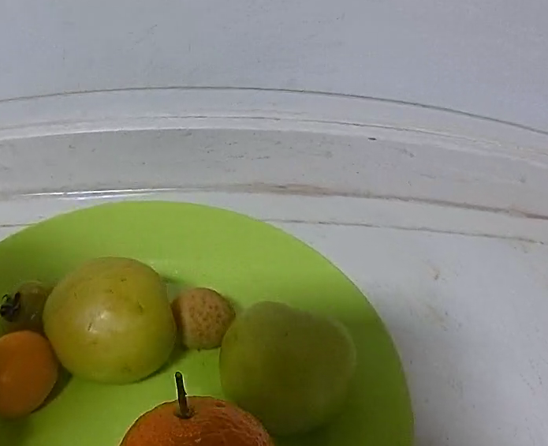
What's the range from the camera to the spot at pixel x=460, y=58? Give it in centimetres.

27.5 centimetres

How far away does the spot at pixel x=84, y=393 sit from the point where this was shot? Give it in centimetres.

17.8 centimetres

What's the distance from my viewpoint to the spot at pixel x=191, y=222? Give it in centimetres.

24.5 centimetres

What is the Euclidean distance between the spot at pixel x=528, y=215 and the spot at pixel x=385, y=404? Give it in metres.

0.234 metres

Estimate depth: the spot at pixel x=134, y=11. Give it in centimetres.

24.0 centimetres

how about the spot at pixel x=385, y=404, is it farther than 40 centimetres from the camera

Nope

